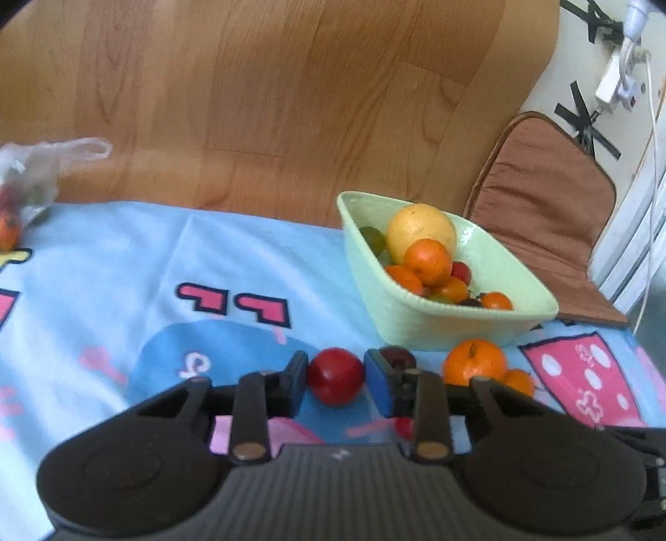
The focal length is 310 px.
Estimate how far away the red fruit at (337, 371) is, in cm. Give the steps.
Actual span ≈ 2.9 cm
Edges: (322, 403), (348, 351)
Span in the image = √((348 - 322)² + (403 - 351)²) = 58 px
Depth = focal length × actual span / span in the image = 310 × 2.9 / 58 = 15.5 cm
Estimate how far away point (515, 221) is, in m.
0.40
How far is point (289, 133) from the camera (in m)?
0.30
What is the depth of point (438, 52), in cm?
24.7
